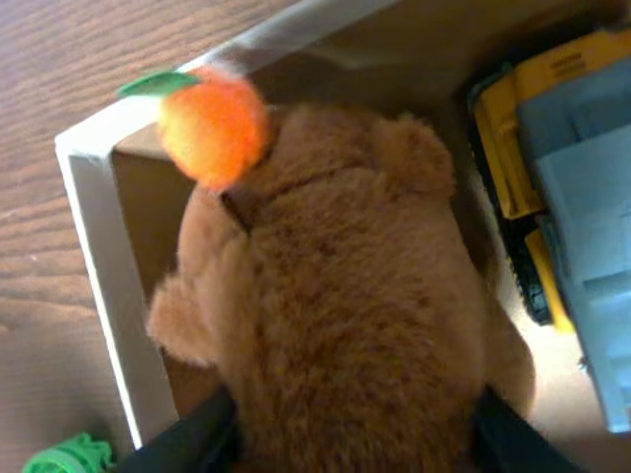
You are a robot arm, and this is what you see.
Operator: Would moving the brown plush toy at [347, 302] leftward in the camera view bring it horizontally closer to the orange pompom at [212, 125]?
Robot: Yes.
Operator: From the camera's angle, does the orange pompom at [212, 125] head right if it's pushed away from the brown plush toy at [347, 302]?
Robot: No.
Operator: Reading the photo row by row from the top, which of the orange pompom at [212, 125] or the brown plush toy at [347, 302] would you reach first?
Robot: The orange pompom.
